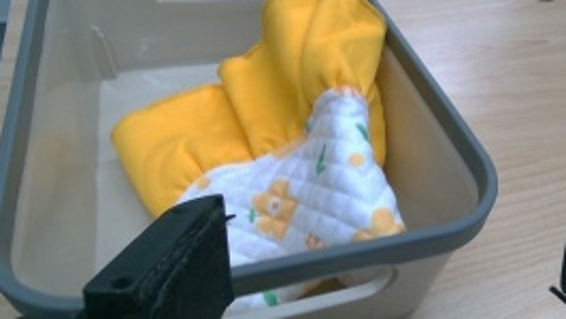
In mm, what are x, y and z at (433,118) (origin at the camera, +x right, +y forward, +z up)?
(78, 233, 22)

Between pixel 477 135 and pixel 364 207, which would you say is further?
pixel 477 135

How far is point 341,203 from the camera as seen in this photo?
19.6cm

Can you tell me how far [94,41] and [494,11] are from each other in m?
0.39

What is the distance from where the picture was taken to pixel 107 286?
6.7 centimetres

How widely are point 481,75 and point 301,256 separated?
31.6 cm

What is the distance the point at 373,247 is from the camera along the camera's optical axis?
16.1 cm

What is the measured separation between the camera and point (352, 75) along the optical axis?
22.7 cm

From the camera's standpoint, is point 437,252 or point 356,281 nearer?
point 437,252

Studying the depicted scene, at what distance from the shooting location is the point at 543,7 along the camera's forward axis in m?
0.50

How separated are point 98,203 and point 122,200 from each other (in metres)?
0.01

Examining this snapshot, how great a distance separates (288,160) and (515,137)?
0.663 ft

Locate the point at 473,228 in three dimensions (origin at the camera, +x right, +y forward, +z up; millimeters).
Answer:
(75, 173, -27)

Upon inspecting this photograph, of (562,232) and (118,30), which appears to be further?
(118,30)

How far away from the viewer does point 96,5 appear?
0.34 metres

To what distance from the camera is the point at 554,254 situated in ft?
0.87

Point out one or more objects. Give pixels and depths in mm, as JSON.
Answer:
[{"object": "bin", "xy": [26, 101], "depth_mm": 222}, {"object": "cloth", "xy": [292, 141], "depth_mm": 257}]

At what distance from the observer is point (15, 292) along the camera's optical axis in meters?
0.15
